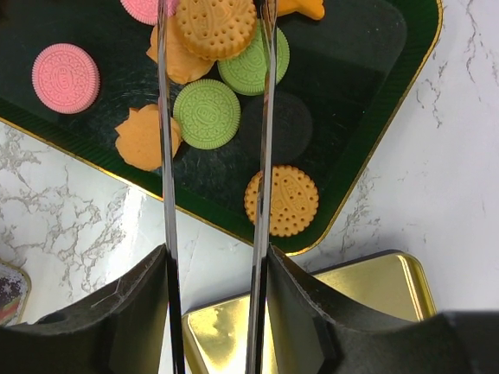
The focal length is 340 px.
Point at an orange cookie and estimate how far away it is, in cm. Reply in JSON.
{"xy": [217, 28], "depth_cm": 19.3}
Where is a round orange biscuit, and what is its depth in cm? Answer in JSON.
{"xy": [138, 142], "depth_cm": 21.6}
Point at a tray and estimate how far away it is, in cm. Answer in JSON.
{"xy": [357, 60], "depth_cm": 21.3}
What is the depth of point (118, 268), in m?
0.255
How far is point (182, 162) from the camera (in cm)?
23.2
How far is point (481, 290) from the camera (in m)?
0.235
